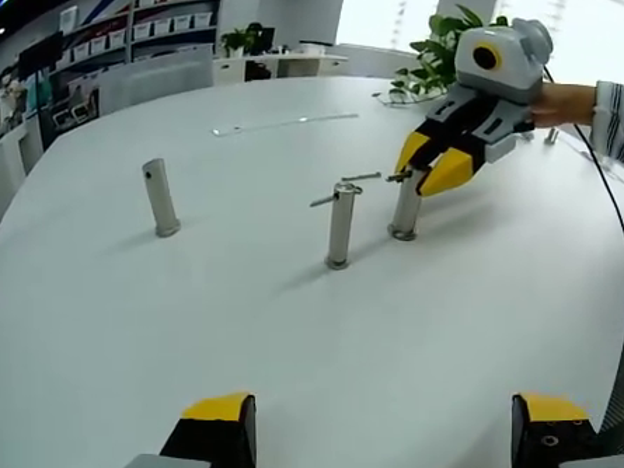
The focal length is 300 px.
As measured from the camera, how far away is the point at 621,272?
8.66 inches

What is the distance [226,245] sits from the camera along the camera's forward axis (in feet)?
0.765

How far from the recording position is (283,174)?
1.107 feet

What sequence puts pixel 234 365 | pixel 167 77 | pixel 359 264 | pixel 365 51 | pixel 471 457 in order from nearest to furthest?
pixel 471 457
pixel 234 365
pixel 359 264
pixel 167 77
pixel 365 51

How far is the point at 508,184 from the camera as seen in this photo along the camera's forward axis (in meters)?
0.374

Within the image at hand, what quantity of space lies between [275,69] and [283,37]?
1404 mm

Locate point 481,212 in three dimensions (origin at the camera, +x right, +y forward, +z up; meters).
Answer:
(0.189, 0.296, 0.029)

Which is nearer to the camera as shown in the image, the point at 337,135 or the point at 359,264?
the point at 359,264

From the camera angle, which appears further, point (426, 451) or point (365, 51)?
point (365, 51)

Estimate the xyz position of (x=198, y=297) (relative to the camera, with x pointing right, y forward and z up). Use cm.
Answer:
(-7.9, 19.0, -4.1)

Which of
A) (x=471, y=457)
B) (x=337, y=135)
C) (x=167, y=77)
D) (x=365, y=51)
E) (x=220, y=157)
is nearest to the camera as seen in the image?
(x=471, y=457)

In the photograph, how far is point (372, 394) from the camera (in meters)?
0.138

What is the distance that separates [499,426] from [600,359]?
12.5 centimetres

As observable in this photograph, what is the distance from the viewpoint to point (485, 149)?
198mm

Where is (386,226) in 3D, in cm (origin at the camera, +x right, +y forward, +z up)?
(6.6, 26.0, 0.7)

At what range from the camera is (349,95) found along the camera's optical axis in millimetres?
773

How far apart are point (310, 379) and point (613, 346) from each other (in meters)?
0.256

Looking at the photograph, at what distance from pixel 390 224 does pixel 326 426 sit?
18.2 cm

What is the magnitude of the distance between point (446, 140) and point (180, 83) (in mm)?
974

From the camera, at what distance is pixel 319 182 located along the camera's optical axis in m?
0.321

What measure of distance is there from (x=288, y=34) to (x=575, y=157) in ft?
16.460

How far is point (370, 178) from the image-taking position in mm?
338
